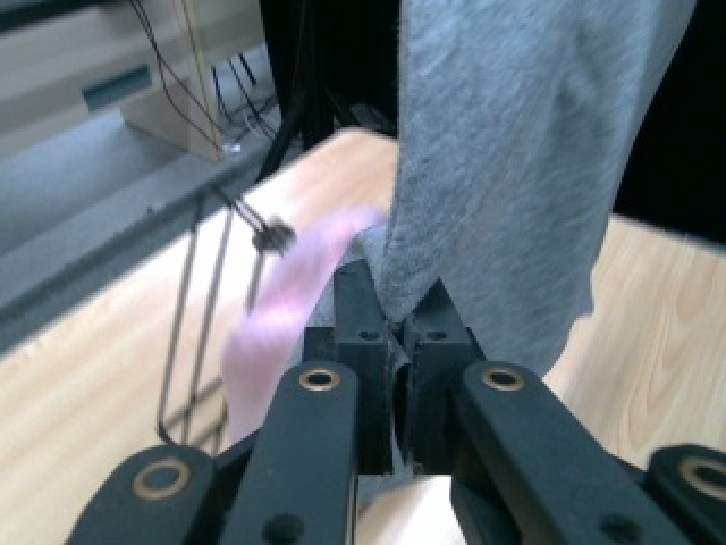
how much farther pixel x=668, y=191 is than pixel x=425, y=428 = 115 cm
measured distance pixel x=418, y=448 to pixel x=668, y=191 = 138 cm
camera-to-pixel x=416, y=309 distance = 9 cm
pixel x=200, y=148 / pixel x=416, y=309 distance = 184 cm
camera-to-pixel x=200, y=148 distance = 177 cm
pixel x=384, y=91 range from camera = 167 cm
pixel x=418, y=448 distance from lens = 8 cm
depth to pixel x=706, y=64 = 105 cm
